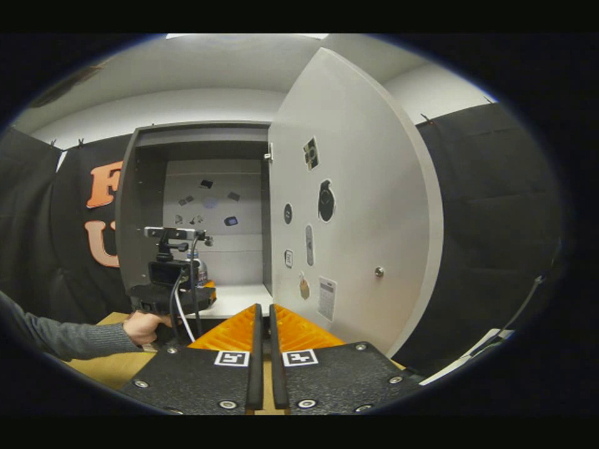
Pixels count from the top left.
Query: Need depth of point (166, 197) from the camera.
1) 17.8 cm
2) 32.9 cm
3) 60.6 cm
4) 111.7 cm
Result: 3)
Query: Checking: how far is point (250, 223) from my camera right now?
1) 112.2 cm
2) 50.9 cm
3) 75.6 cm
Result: 3)
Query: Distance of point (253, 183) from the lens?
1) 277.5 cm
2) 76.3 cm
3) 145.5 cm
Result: 2)
